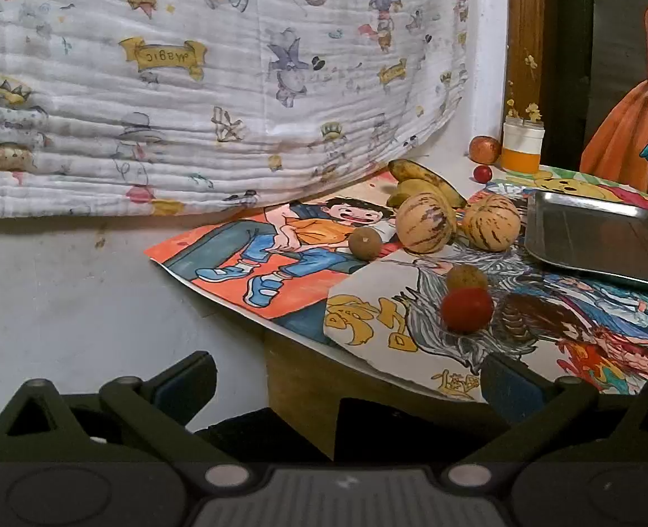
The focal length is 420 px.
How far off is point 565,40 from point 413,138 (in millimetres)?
651

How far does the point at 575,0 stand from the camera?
2.463 feet

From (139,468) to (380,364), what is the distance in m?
0.167

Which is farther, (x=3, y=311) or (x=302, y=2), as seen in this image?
(x=302, y=2)

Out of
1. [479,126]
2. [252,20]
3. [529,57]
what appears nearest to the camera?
[252,20]

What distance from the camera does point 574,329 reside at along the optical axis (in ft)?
0.751

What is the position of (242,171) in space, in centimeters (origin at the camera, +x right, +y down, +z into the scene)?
(-7.3, -8.2, 35.9)

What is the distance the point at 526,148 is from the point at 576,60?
406 mm

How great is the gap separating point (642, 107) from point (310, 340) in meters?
1.040

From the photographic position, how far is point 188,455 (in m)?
0.065

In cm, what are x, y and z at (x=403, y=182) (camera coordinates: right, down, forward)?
(9.1, -9.3, 46.6)

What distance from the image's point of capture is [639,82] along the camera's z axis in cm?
73.1

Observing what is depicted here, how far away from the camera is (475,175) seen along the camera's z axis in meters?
0.649

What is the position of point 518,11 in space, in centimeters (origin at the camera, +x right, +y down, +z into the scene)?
(40.7, -53.7, 69.0)

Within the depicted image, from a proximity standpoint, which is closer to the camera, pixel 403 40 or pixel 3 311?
pixel 3 311

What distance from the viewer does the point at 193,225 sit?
362mm

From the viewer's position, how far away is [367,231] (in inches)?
13.28

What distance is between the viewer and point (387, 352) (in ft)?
0.728

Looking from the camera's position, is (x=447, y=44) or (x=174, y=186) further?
(x=447, y=44)

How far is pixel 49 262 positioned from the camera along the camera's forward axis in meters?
0.261

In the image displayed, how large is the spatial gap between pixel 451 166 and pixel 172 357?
60.8cm

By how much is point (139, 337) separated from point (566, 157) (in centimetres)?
105.5

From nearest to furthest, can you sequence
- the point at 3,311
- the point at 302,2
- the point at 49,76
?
1. the point at 49,76
2. the point at 3,311
3. the point at 302,2
